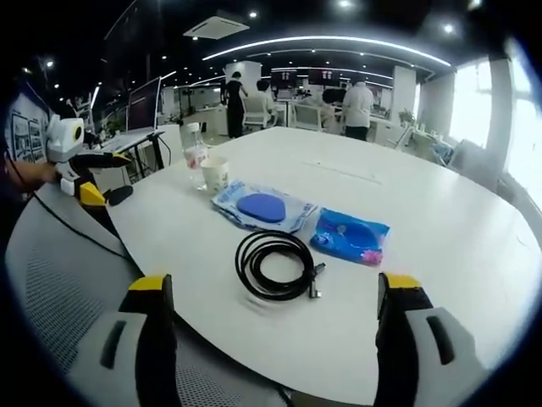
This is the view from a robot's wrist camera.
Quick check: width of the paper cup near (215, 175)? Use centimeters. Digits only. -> 6
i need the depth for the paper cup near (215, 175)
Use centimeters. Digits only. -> 41
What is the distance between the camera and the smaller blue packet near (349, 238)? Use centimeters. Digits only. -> 29
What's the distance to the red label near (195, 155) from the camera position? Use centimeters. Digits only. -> 41
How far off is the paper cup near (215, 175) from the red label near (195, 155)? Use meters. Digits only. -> 0.08
